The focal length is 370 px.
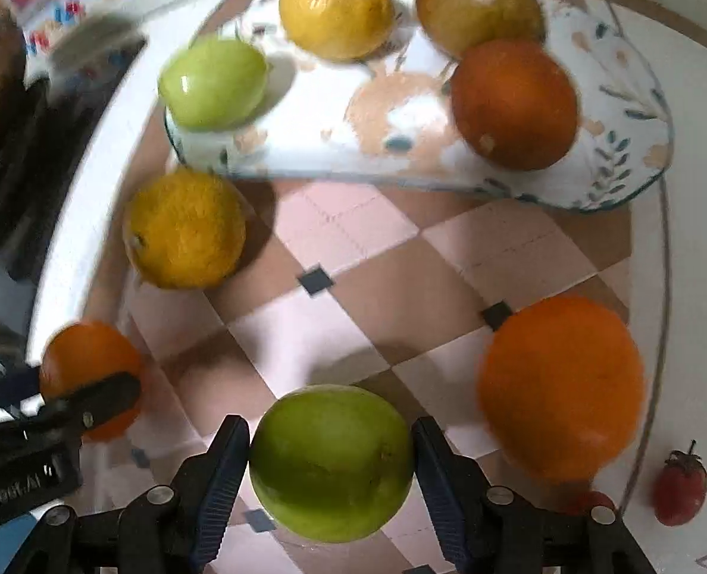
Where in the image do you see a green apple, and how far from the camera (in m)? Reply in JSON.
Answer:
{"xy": [212, 82], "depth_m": 0.150}

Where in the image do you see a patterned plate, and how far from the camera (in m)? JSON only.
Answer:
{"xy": [409, 110], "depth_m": 0.167}

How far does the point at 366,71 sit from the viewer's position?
0.18m

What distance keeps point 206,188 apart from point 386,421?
0.12 meters

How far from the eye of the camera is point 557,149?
11.4cm

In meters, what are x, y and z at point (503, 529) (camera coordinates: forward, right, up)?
(0.058, 0.032, -0.048)

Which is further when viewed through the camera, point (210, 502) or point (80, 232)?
point (80, 232)

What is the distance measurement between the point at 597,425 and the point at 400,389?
81 mm

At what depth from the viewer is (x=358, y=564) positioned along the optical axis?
13.1 centimetres

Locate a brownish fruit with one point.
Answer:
(477, 6)

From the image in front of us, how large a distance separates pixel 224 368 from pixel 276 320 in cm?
3.6

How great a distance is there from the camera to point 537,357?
3.76 inches

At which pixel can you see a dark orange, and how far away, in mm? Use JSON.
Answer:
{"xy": [513, 104], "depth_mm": 104}

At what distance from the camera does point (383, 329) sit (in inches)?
6.04

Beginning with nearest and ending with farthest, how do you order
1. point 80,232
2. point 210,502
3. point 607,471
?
point 210,502
point 607,471
point 80,232

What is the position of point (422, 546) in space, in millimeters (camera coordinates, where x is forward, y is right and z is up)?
(127, 32, -109)

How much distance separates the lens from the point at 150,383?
178mm

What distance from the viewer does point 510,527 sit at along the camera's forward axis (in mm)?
58

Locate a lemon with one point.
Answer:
(337, 8)

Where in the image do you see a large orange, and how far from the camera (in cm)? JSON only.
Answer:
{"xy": [560, 387], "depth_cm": 8.9}

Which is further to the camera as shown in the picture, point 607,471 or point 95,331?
point 95,331

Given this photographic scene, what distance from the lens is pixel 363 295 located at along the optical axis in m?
0.16

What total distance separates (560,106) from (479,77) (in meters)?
0.03
